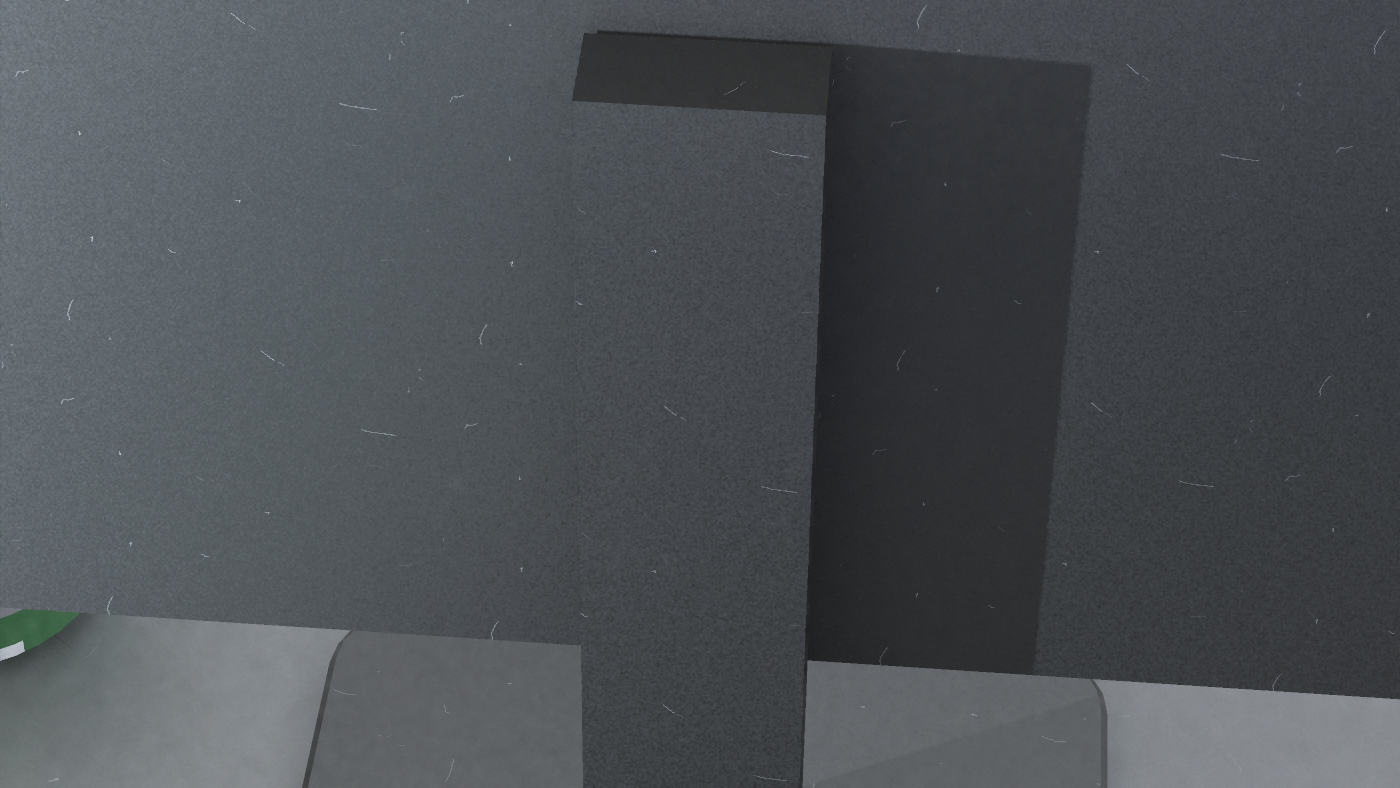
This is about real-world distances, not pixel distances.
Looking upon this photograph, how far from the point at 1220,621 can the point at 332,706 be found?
260 millimetres

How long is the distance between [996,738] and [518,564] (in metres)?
0.170

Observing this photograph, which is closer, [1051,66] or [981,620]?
[1051,66]

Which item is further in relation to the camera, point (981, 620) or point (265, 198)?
point (981, 620)

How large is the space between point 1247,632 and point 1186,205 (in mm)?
137

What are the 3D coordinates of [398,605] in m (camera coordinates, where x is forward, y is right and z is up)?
(0.948, -0.077, -0.054)

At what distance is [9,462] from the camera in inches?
36.47

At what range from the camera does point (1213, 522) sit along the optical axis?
906 millimetres

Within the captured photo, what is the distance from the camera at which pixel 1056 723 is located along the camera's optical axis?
3.407ft

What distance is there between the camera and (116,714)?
3.449 feet

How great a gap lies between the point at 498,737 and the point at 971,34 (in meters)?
0.300

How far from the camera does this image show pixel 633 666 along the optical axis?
3.012 ft

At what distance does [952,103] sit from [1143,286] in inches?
2.67

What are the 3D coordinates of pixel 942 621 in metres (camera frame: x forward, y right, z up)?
(0.936, 0.061, -0.057)

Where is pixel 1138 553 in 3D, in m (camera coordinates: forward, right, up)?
(0.915, 0.108, -0.039)

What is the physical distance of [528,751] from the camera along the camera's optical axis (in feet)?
3.375

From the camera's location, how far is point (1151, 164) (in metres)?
0.836

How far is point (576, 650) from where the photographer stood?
3.471ft

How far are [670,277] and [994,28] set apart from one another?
3.59 inches

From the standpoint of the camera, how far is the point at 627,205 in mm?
822
